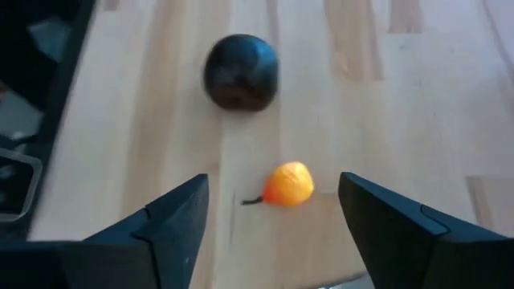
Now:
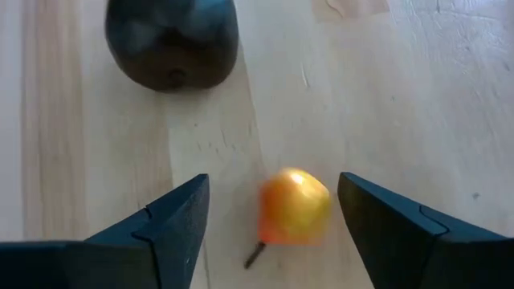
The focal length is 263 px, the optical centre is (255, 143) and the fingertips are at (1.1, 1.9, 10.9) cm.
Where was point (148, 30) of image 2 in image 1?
[228, 74]
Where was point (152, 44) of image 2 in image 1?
[228, 82]
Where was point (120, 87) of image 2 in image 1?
[198, 102]
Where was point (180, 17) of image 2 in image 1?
[247, 70]
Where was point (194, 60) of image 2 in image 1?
[249, 94]
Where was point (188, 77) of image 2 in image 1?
[242, 103]
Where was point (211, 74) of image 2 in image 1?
[256, 103]
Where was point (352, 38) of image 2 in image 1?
[354, 95]
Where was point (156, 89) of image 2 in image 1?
[224, 108]
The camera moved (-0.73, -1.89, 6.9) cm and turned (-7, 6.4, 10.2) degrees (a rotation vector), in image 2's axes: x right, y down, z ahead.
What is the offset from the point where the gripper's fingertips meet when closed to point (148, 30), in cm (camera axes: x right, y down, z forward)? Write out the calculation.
Same point in image 1: (228, 74)
Lens distortion: small
Without the rotation = (228, 74) rotated by (7, -6.4, -10.2) degrees = (181, 46)
Disparity in x = 181 - 148 = 33 px
Pixels from centre = 181 - 255 = -74 px
Depth = (focal length × move right - pixels from centre × move ahead) / disparity = (263 × (-0.73) - (-74) × 6.9) / 33 = (-191.99 - (-510.6)) / 33 = 318.61 / 33 = 9.7 cm
Right of the camera = (x - centre x) × depth / focal length = (148 - 255) × 9.7 / 263 = -3.9 cm
Down from the camera = (y - centre y) × depth / focal length = (30 - 143) × 9.7 / 263 = -4.2 cm
From the fingertips = (right, down, depth) - fingertips = (-3.9, -4.2, 9.7) - (1.1, 1.9, 10.9) = (-5.0, -6.1, -1.2) cm
Would the fingertips close on that exact spot? no
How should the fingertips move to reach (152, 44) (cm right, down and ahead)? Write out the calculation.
Same point in image 1: (228, 82)
Lens distortion: small
Without the rotation = (228, 82) rotated by (7, -6.4, -10.2) degrees = (182, 54)
Disparity in x = 182 - 152 = 30 px
Pixels from centre = 182 - 255 = -73 px
Depth = (focal length × move right - pixels from centre × move ahead) / disparity = (263 × (-0.73) - (-73) × 6.9) / 30 = (-191.99 - (-503.7)) / 30 = 311.71 / 30 = 10.4 cm
Right of the camera = (x - centre x) × depth / focal length = (152 - 255) × 10.4 / 263 = -4.1 cm
Down from the camera = (y - centre y) × depth / focal length = (44 - 143) × 10.4 / 263 = -3.9 cm
From the fingertips = (right, down, depth) - fingertips = (-4.1, -3.9, 10.4) - (1.1, 1.9, 10.9) = (-5.2, -5.8, -0.5) cm
Would the fingertips close on that exact spot? no
